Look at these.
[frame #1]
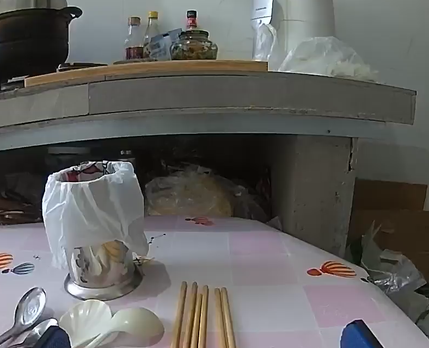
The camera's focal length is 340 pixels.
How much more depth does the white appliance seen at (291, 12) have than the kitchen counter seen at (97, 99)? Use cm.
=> About 25.6 cm
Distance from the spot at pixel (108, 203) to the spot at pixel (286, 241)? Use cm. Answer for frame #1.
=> About 34.3 cm
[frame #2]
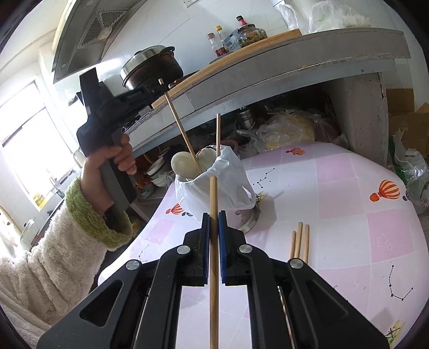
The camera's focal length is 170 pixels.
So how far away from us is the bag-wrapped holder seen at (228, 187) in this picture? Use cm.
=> About 27.7 cm
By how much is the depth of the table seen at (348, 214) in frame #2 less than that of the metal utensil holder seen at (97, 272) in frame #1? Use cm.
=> 19.2 cm
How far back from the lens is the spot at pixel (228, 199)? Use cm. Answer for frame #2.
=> About 28.3 cm
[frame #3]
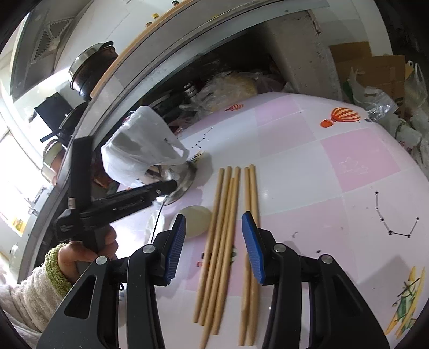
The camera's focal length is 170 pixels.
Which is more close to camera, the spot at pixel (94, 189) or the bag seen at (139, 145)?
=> The bag seen at (139, 145)
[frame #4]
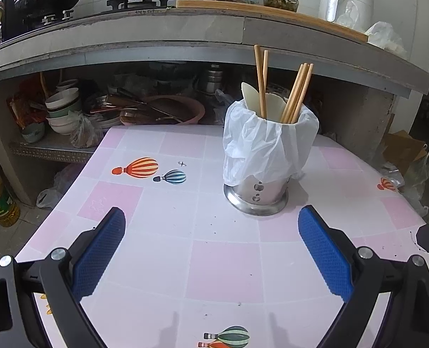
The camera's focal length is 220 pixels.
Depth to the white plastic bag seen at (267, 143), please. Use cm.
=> About 26.5 cm
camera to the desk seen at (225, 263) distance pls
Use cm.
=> About 28.3 cm
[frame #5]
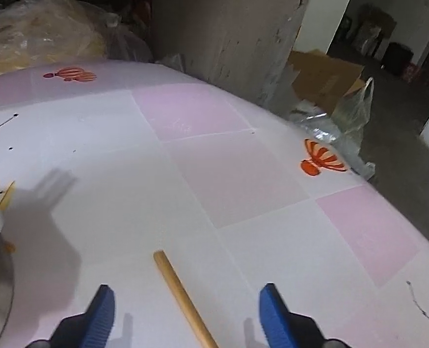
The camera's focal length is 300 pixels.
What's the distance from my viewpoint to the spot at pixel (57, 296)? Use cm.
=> About 14.0 cm
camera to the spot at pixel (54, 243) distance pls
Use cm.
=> About 16.3 cm
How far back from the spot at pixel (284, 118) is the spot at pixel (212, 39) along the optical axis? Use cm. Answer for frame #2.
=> About 15.8 cm
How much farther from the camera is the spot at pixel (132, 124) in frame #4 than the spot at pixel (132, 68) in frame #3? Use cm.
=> 25.4 cm
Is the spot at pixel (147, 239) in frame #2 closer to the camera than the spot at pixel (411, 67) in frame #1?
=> Yes
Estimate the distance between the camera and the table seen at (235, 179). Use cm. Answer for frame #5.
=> About 24.6 cm
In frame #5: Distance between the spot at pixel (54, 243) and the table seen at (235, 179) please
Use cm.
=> About 14.7 cm
